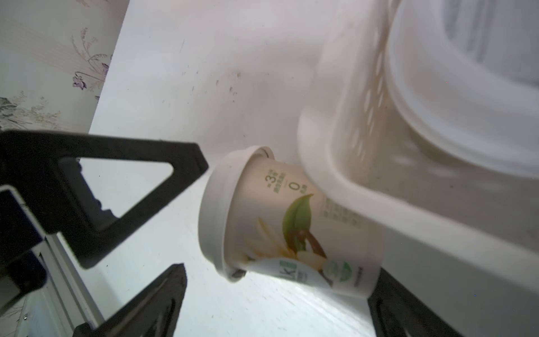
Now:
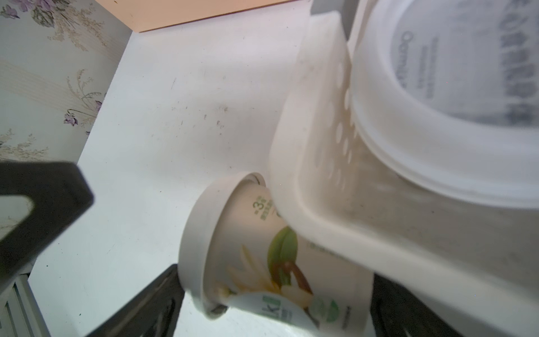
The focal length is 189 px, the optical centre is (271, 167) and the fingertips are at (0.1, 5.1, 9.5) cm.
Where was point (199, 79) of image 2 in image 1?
[210, 40]
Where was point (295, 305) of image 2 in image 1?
[310, 267]
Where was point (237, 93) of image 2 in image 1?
[251, 57]
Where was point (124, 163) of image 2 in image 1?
[137, 129]
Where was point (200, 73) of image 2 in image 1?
[211, 34]
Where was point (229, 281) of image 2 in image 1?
[247, 250]
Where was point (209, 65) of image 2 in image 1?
[220, 24]
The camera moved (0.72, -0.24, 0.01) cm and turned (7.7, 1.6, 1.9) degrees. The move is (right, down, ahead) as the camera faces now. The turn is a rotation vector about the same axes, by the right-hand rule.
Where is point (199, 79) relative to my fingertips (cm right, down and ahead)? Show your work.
In image 1: (210, 40)
Lens distortion: small
Corrected for the turn = (210, 40) rotated by (-7.7, -1.6, -1.9) degrees = (205, 75)
Parallax in x = 205 − 199 = 6 px, too small to triangulate
Depth by eye ≈ 22.2 cm
Right of the camera ≈ -8.4 cm
Down from the camera ≈ -9.7 cm
From the fingertips = (right, down, depth) − fingertips = (-8.4, -9.7, 22.2) − (0.1, 5.1, 9.5) = (-8.5, -14.8, 12.7) cm
Is that point where the fingertips would close? no
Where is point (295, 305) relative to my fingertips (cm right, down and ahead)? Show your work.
In image 1: (310, 267)
Lens distortion: small
Corrected for the turn = (310, 267) rotated by (-7.7, -1.6, -1.9) degrees = (312, 300)
Parallax in x = 312 − 295 = 17 px
Pixels from centre = 312 − 271 = 41 px
Depth = (focal length × move right − pixels from centre × move ahead) / parallax = (189 × 0.72 − 41 × 0.01) / 17 = (136.08 − 0.41) / 17 = 135.67 / 17 = 8.0 cm
Right of the camera ≈ 1.0 cm
Down from the camera ≈ 5.4 cm
From the fingertips = (right, down, depth) − fingertips = (1.0, 5.4, 8.0) − (0.1, 5.1, 9.5) = (0.9, 0.3, -1.5) cm
Is that point where the fingertips would close? yes
